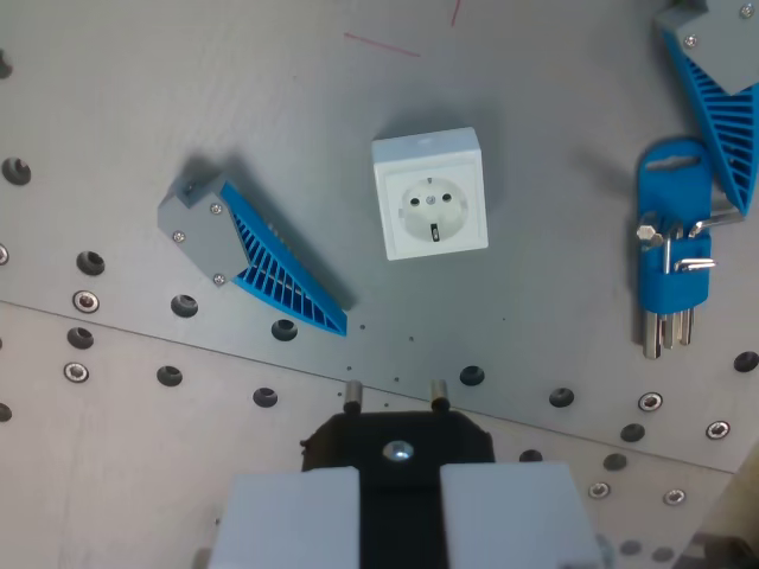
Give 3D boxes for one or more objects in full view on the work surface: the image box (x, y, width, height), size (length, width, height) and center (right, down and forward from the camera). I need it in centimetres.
white power socket: [372, 128, 117, 132], [6.2, 6.0, 5.1], [3.0, -5.6, 43.3] cm

